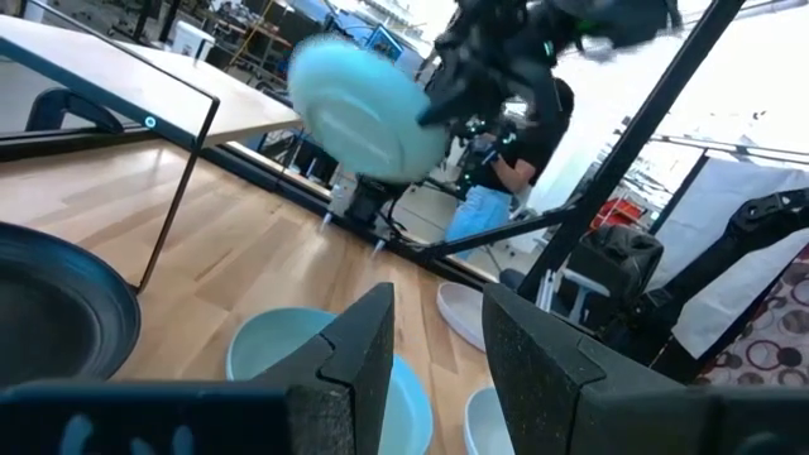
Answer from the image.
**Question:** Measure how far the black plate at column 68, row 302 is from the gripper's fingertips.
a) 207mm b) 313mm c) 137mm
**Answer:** b) 313mm

